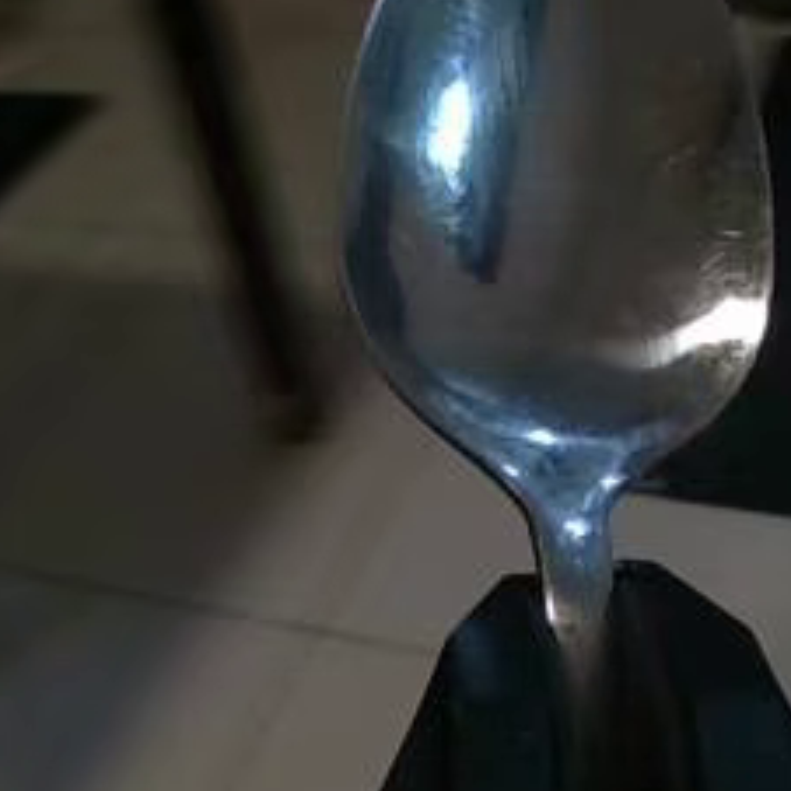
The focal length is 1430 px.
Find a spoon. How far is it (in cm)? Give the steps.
Location: (558, 232)
Endpoints: (344, 234), (771, 234)
Size in pixels = 771 - 344 = 427 px
True size ≈ 3.9 cm
Depth = focal length * true size / size in pixels = 1430 * 3.9 / 427 = 13.1 cm
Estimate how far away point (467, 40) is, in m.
0.121
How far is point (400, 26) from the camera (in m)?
0.124
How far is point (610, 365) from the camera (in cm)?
12.0
